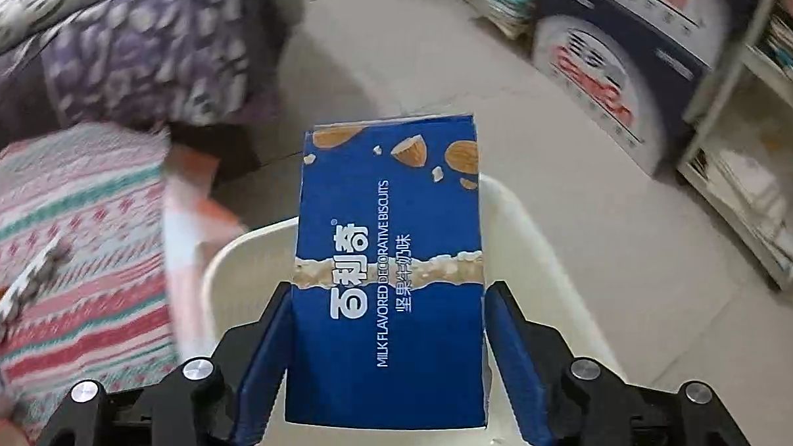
Would you mind estimating how wide the blue box at (388, 279) is? (Unit: mm)
About 52 millimeters.
Depth of the blue box at (388, 279) from the viewer? (Unit: mm)
About 108 millimeters.
